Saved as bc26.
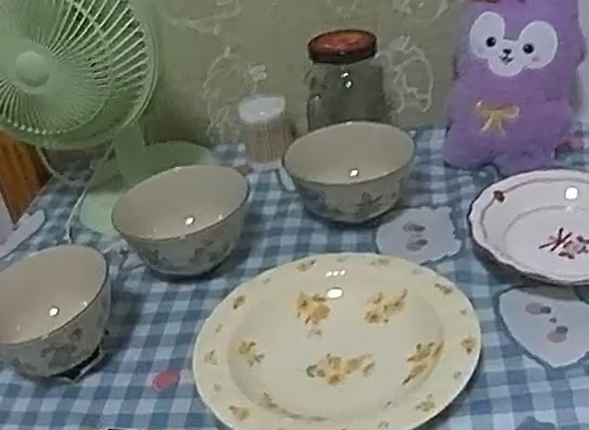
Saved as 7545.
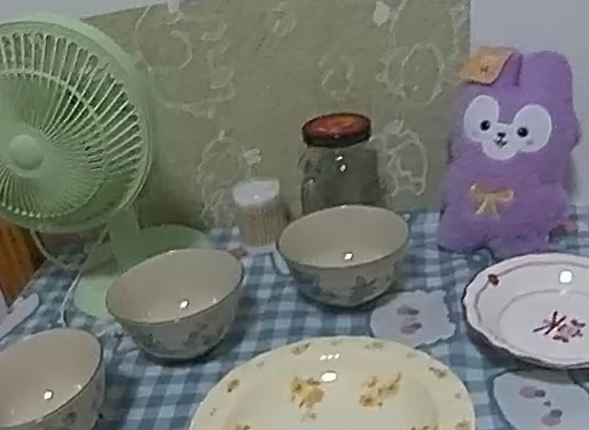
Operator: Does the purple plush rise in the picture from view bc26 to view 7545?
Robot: no
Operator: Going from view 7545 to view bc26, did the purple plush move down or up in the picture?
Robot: up
